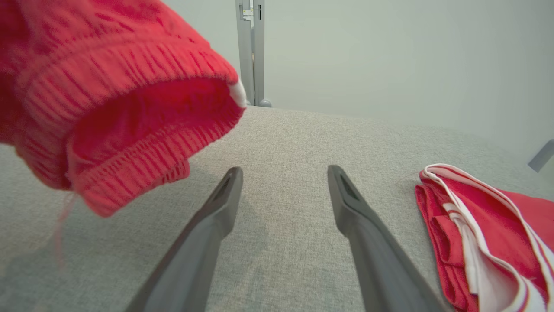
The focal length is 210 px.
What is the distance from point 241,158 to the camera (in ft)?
0.808

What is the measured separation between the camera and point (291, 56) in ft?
2.030

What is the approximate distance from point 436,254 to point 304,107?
592 millimetres

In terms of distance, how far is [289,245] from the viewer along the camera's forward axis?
168 mm

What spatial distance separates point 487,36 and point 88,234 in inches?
33.38

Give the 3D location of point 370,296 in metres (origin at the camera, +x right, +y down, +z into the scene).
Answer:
(0.028, 0.042, 0.062)

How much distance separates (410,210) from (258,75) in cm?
58.6

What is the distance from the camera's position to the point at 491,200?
0.187 metres

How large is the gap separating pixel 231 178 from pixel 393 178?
0.665 feet

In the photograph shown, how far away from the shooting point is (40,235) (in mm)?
164

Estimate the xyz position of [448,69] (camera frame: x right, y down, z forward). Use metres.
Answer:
(0.474, -0.236, 0.567)

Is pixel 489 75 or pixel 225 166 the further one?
pixel 489 75

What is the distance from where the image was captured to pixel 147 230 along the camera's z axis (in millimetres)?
172

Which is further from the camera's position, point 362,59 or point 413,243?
point 362,59

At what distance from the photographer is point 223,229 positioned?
0.081 meters

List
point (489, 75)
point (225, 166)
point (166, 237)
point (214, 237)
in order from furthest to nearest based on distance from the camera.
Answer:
point (489, 75)
point (225, 166)
point (166, 237)
point (214, 237)

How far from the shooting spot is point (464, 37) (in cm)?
51.7

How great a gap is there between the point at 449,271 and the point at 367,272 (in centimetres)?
13.6

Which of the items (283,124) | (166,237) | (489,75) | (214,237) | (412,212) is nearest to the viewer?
(214,237)

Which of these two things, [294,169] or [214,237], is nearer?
[214,237]

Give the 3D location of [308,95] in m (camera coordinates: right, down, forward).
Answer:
(0.105, -0.191, 0.678)

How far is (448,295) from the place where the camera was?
140 millimetres

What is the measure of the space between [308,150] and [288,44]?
0.455m
